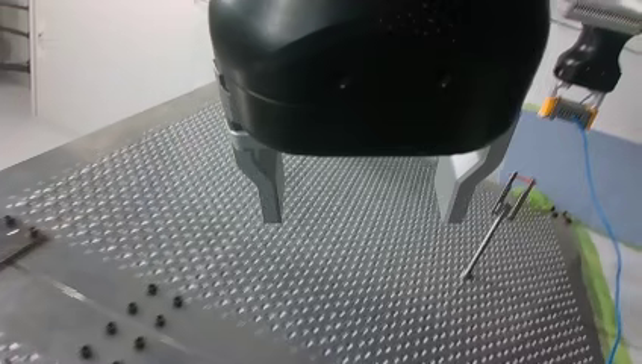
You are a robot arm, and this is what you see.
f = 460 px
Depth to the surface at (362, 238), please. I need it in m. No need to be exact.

0.67 m

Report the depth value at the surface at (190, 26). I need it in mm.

1539 mm

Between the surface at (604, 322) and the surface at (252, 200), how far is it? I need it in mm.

548 mm

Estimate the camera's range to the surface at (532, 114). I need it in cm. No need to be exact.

137 cm

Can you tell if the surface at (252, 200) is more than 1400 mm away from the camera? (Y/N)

N

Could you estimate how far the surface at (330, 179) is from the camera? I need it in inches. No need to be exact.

31 in

